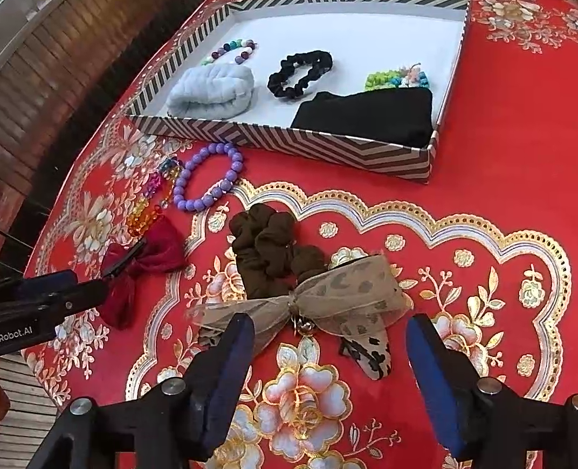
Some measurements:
### How much distance separates the camera from the surface at x=199, y=400? Round it.
That's 8 cm.

### is the surface at x=104, y=105 closer than 100 cm to the camera
Return a boolean.
true

### For this image, determine the depth of the surface at x=323, y=161. Round it.
Estimated at 24 cm.

